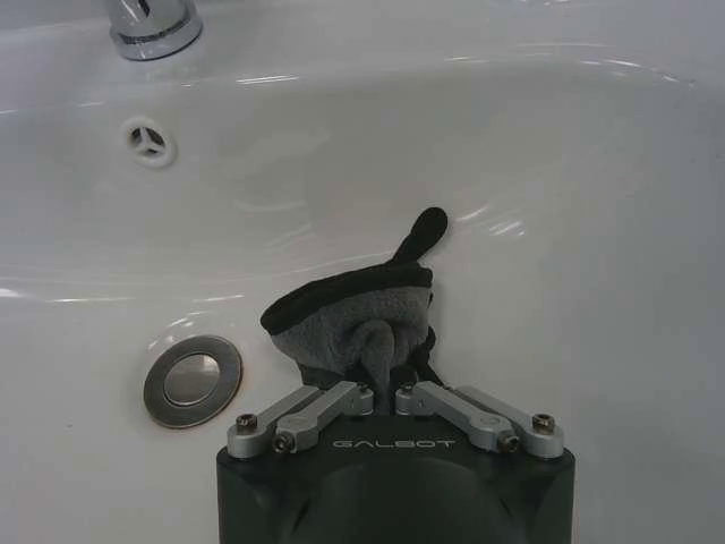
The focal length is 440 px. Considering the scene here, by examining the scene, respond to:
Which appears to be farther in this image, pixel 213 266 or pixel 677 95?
pixel 213 266

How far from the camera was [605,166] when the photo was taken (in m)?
0.199

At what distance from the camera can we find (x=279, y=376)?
25.6 cm

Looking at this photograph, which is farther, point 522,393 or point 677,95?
point 522,393

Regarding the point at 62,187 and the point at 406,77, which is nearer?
the point at 406,77

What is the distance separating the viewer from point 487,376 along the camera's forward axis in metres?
0.235

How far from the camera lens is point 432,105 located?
0.690 ft

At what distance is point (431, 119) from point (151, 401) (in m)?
0.221

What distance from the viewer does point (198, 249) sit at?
0.275 meters

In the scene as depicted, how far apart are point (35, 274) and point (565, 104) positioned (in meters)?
0.313

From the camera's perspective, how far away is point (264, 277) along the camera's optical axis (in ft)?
0.922

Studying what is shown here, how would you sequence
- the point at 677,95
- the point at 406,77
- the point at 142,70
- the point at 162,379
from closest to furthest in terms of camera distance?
the point at 677,95 < the point at 406,77 < the point at 142,70 < the point at 162,379

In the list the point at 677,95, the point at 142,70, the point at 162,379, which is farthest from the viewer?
the point at 162,379

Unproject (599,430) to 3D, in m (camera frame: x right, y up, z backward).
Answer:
(0.117, -0.075, -0.208)

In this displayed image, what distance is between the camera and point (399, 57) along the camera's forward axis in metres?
0.211

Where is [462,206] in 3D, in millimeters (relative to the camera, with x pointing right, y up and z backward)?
(60, 37, -244)

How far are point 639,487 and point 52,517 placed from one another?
11.32 inches

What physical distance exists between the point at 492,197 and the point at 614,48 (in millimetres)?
84

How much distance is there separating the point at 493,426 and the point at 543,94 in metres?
0.152

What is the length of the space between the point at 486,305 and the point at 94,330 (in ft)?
0.795

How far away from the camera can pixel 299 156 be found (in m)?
0.236

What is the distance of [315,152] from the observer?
0.766ft

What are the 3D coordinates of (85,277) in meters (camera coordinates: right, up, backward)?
(-0.170, -0.002, -0.277)
